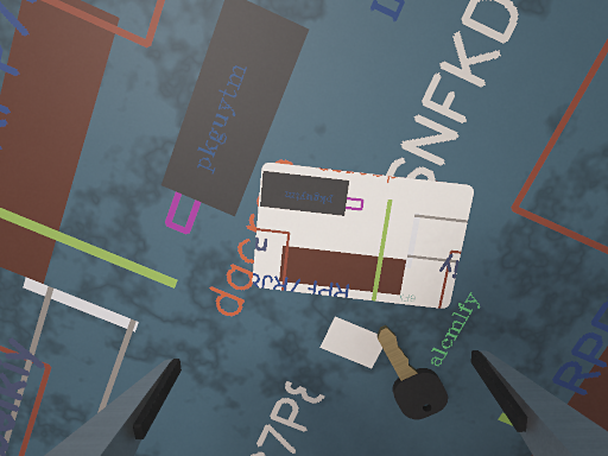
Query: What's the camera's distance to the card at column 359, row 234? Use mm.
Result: 161 millimetres
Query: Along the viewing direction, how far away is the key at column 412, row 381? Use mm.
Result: 173 millimetres
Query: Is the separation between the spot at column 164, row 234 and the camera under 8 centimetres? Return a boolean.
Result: False
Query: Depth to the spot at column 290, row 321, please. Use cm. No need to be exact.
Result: 17 centimetres
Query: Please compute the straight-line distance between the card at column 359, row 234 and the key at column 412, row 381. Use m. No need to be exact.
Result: 0.07 metres
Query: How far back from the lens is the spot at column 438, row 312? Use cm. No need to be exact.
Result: 17 centimetres
